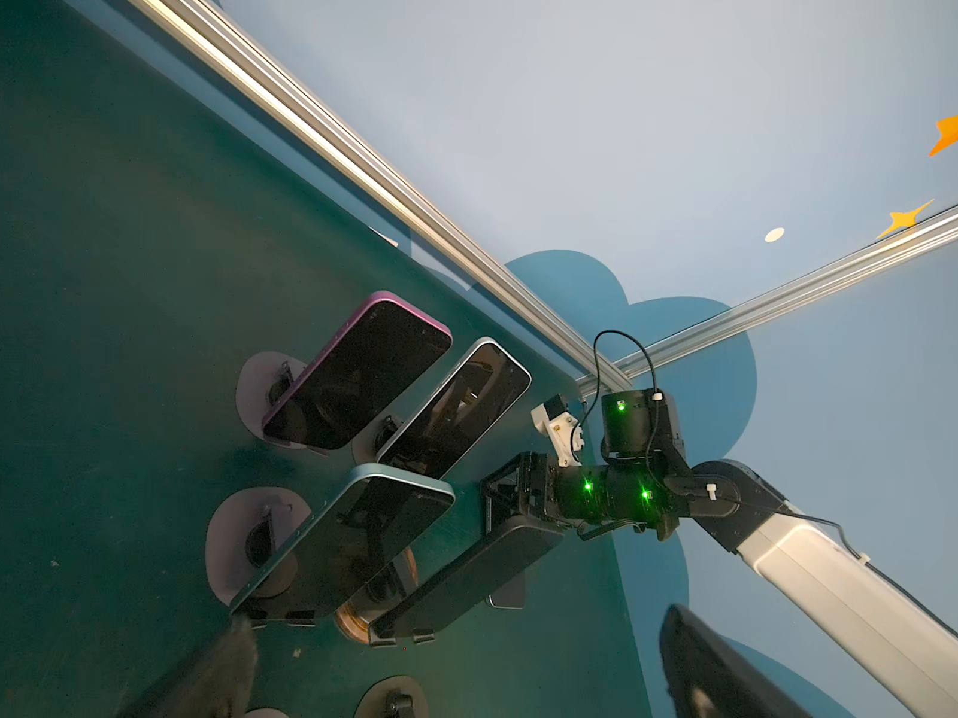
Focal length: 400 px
sideways move needed to align with the phone stand at (258, 517), in inches?

5.7in left or so.

how much further forward from the jaw tips to the phone stand at (258, 517)
(Unit: inches)

6.9in or so.

